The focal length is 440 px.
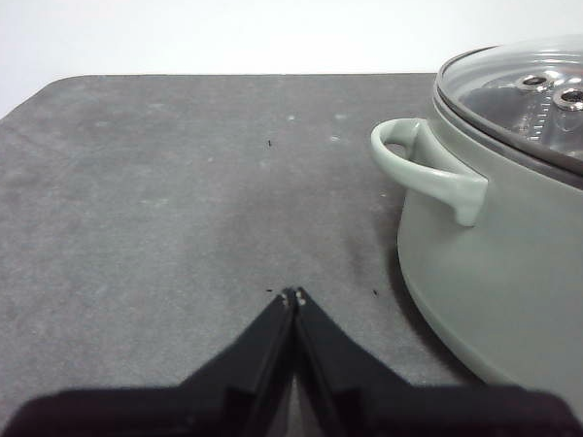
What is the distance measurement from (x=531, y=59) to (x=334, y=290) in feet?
0.665

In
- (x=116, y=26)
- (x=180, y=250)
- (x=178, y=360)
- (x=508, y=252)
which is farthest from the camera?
(x=116, y=26)

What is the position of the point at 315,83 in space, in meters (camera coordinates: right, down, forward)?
(0.037, -0.212, 0.685)

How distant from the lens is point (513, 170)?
0.178 m

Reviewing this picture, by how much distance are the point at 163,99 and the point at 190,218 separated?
12.19 inches

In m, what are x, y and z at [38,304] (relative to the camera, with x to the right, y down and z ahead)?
(-0.164, 0.056, 0.289)

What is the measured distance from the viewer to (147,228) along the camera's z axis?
1.182 feet

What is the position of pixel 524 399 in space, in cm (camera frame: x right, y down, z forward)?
(2.9, 2.3, 5.5)

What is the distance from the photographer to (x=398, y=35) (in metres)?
0.702

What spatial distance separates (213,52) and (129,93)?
0.150 m

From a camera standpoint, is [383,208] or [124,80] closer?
[383,208]

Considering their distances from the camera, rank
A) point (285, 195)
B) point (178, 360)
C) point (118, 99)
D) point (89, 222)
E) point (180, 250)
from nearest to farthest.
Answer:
point (178, 360) → point (180, 250) → point (89, 222) → point (285, 195) → point (118, 99)

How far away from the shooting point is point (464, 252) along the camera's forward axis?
21.0cm

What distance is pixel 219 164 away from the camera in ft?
1.495

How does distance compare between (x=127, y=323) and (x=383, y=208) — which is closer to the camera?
(x=127, y=323)

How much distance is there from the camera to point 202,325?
0.905 feet

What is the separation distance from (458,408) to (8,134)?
58.7 cm

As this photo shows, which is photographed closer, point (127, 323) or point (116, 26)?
point (127, 323)

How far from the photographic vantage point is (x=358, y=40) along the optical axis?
0.702 metres

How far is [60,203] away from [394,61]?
0.558m

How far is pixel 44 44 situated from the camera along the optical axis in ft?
2.223

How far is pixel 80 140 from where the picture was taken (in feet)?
1.642

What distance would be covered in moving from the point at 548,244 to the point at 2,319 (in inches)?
11.99
